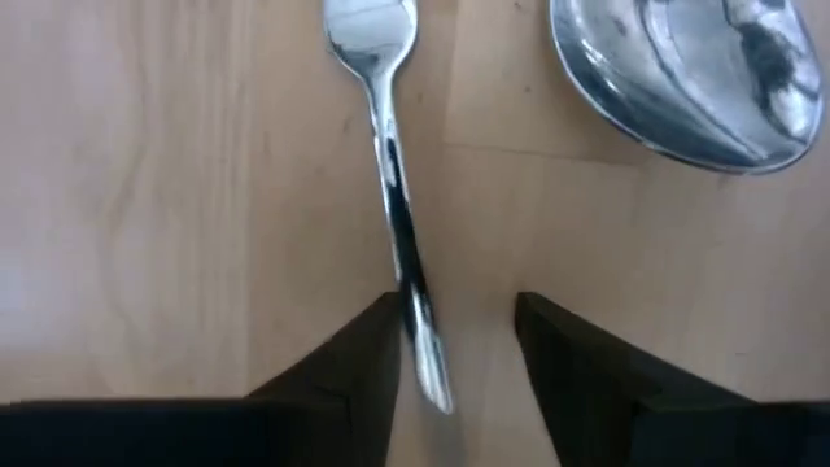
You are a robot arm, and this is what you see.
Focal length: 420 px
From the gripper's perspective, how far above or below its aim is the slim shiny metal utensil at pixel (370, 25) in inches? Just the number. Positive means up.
2.6

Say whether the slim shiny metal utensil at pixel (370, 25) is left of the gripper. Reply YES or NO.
YES

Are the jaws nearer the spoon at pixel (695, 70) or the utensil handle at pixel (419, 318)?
utensil handle

